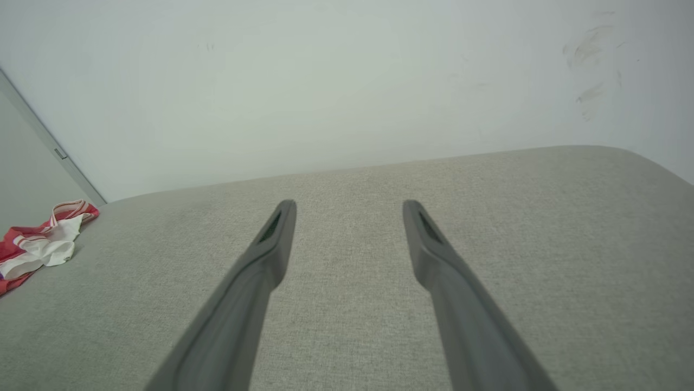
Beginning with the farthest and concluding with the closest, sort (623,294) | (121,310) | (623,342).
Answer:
(121,310) > (623,294) > (623,342)

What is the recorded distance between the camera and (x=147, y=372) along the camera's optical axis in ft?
0.736

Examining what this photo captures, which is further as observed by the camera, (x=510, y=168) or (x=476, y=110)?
(x=476, y=110)

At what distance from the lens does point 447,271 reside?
0.242ft

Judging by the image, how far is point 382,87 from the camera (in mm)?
555

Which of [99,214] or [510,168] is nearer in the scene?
[510,168]

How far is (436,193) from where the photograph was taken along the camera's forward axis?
1.151 ft

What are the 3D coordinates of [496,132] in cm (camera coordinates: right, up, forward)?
(32.7, 13.0, 56.7)

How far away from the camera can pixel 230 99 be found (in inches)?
24.47

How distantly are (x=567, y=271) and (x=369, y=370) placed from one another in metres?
0.188

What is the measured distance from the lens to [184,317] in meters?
0.263

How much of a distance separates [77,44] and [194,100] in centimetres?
32.0

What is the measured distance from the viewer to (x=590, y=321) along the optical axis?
0.614 feet

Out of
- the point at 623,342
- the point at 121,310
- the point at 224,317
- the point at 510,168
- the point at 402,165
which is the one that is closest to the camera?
the point at 224,317

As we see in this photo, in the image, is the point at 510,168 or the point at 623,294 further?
the point at 510,168

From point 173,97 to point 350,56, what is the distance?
44.9 cm

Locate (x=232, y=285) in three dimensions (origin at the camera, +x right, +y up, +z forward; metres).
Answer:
(-0.030, -0.025, 0.070)

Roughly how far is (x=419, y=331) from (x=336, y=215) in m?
0.177

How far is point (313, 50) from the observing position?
1.767ft

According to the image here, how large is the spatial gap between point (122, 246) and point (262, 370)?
0.347 meters

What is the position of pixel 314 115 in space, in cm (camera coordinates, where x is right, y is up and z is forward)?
(-7.2, 17.6, 61.1)

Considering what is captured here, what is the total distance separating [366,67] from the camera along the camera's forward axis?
54.0cm

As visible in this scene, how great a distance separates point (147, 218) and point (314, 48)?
0.456 metres
